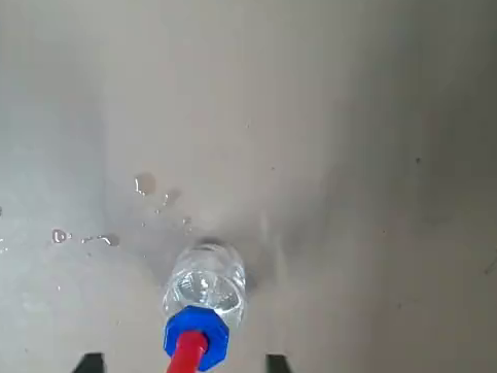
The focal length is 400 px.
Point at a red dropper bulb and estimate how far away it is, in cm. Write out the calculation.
Location: (192, 344)
Edges: (171, 359), (196, 370)
Apparent size = √((196 - 171)² + (370 - 359)²) = 27 px
Physical size ≈ 1.3 cm
Distance from the camera = focal length × physical size / apparent size = 400 × 1.3 / 27 = 19.3 cm
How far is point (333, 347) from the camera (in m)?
0.32
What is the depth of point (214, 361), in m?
0.21
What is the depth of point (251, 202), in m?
0.30
